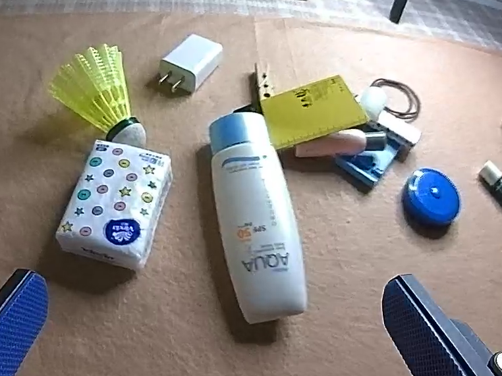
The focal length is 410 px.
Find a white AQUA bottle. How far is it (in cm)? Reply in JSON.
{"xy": [255, 217], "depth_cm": 24.1}
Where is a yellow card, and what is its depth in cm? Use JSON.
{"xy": [321, 107], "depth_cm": 29.8}
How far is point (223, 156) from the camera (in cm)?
27.1
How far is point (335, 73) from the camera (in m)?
0.374
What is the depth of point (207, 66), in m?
0.337
